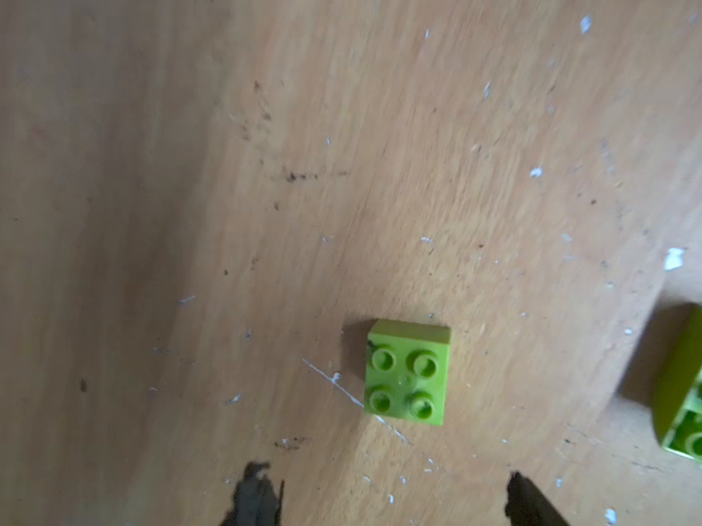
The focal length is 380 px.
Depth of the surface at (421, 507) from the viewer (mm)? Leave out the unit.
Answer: 168
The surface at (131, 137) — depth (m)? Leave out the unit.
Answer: 0.183
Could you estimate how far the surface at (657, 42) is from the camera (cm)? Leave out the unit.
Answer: 12.1
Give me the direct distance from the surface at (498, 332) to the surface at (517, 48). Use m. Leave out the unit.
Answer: 0.099
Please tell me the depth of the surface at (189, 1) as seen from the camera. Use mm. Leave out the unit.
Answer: 166
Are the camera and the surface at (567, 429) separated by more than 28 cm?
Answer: No.
